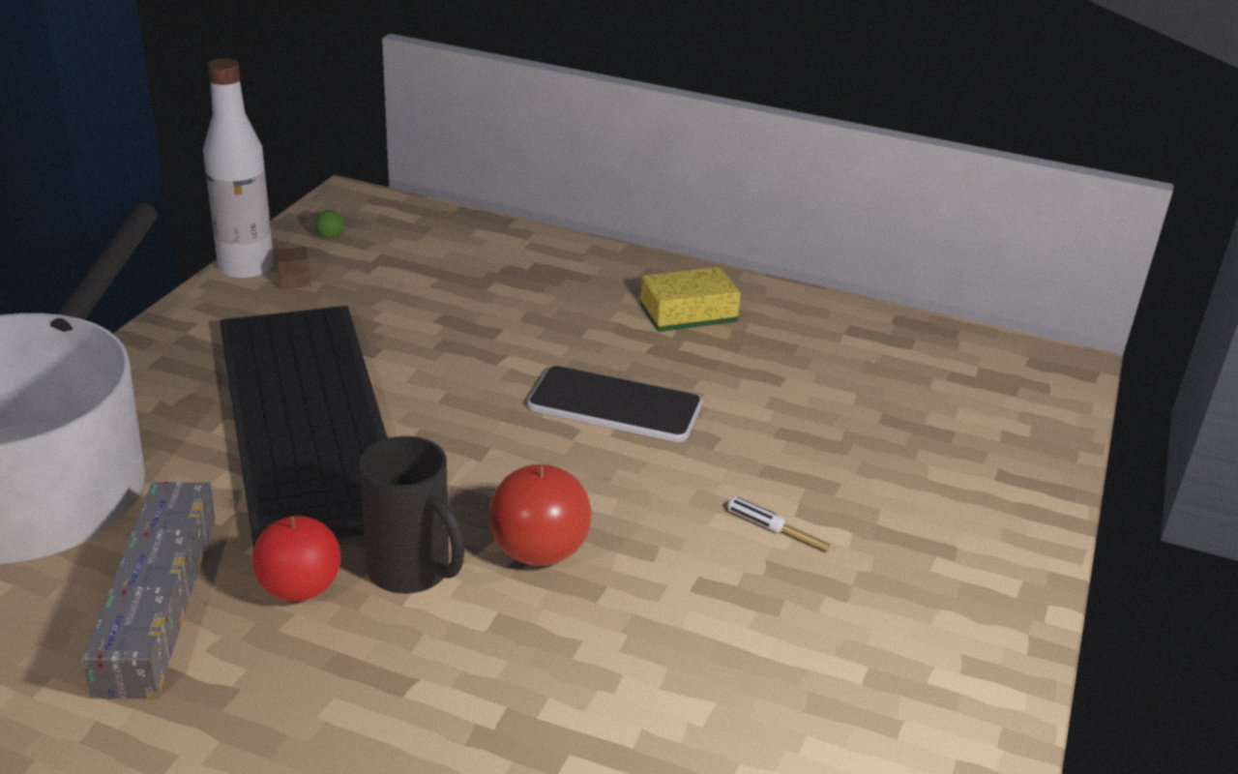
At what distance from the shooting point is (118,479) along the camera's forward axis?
1118 millimetres

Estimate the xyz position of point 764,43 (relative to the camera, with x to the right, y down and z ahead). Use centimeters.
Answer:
(45.5, -107.4, 423.7)

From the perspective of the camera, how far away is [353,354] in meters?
1.337

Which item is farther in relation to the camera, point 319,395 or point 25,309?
point 25,309

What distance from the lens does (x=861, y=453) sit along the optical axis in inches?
49.87

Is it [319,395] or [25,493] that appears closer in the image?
[25,493]

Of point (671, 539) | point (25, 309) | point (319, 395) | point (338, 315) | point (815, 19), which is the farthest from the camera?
point (815, 19)

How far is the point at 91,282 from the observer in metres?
1.213

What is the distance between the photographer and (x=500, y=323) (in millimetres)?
1427

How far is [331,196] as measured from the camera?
5.424 ft

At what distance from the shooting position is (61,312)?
3.882 feet

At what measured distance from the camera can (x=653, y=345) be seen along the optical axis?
1.406 m

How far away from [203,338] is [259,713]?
52.2cm

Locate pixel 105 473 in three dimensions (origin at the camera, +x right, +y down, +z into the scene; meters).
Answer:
(-0.416, 0.070, 1.100)

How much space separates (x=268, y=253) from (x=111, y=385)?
0.334 m

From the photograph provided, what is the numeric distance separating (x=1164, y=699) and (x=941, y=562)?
1.031 meters

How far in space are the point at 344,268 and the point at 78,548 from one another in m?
0.502
